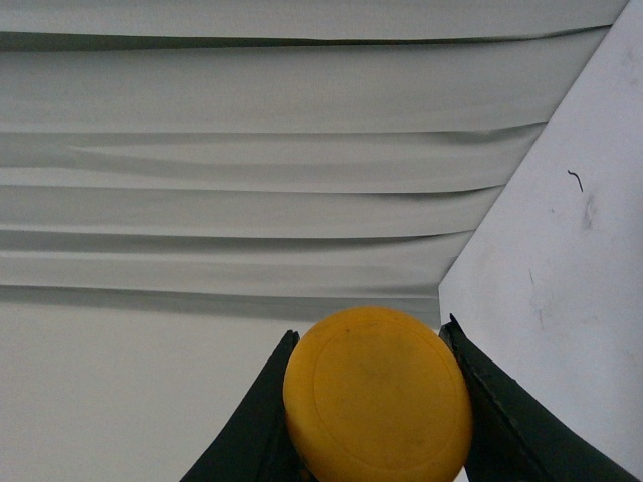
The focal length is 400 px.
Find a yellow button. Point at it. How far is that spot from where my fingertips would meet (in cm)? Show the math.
Where the fingertips would meet: pixel (353, 335), depth ≈ 10.0 cm
Yellow button: pixel (376, 397), depth ≈ 7.2 cm
Forward = object depth − fingertip depth = 7.2 − 10.0 = -2.8 cm
Right of the fingertips ≈ 0.2 cm
Down from the fingertips ≈ 0.5 cm
Distance = √(forward² + right² + down²) = √((-2.8)² + 0.2² + 0.5²) = 2.9 cm
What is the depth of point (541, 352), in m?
0.435
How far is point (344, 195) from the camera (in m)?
0.521
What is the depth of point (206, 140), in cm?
41.8
